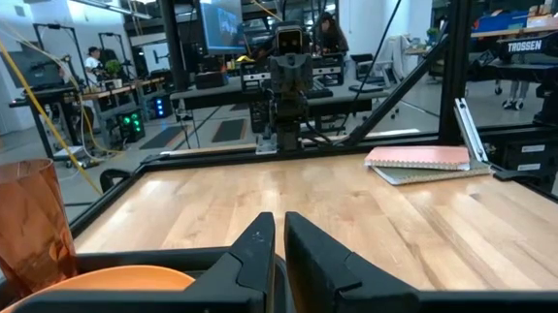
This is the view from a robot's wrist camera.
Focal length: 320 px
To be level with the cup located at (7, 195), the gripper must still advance 0.18m.
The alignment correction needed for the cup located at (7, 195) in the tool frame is 0.25m to the left and 0.07m down.
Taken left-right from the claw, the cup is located 0.25m to the left.
